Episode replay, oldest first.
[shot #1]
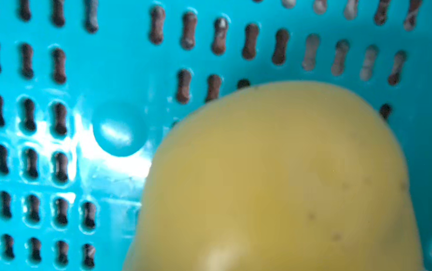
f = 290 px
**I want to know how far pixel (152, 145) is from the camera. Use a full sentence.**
Pixel (152, 145) lies at roughly 0.097 m from the camera.

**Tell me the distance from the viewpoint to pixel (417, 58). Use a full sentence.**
Measured from the camera, pixel (417, 58) is 0.080 m away.

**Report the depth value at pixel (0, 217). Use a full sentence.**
The z-distance from the camera to pixel (0, 217) is 0.110 m.

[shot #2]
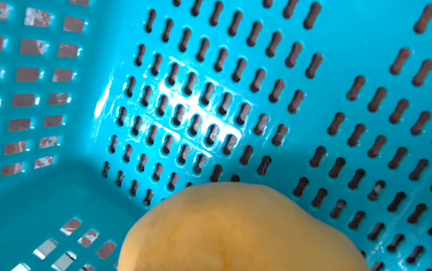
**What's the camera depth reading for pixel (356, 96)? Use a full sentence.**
The z-distance from the camera to pixel (356, 96) is 0.110 m.

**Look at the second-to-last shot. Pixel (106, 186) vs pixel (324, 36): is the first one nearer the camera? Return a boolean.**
false

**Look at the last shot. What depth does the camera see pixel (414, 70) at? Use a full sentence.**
Relative to the camera, pixel (414, 70) sits at a depth of 0.100 m.

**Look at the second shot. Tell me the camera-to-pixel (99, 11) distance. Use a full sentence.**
The depth of pixel (99, 11) is 0.135 m.

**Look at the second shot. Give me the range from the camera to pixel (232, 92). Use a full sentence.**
Seen from the camera, pixel (232, 92) lies at a depth of 0.128 m.

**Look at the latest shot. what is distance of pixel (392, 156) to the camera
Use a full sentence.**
Pixel (392, 156) lies at roughly 0.109 m from the camera.

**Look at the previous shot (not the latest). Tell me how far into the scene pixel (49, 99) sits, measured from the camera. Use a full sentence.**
Along the camera's viewing axis, pixel (49, 99) is 0.096 m out.

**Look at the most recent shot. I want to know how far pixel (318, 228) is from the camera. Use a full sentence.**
The estimated depth of pixel (318, 228) from the camera is 0.095 m.

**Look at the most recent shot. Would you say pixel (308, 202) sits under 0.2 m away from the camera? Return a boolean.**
true

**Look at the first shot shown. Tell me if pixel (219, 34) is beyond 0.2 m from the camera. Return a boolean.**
false

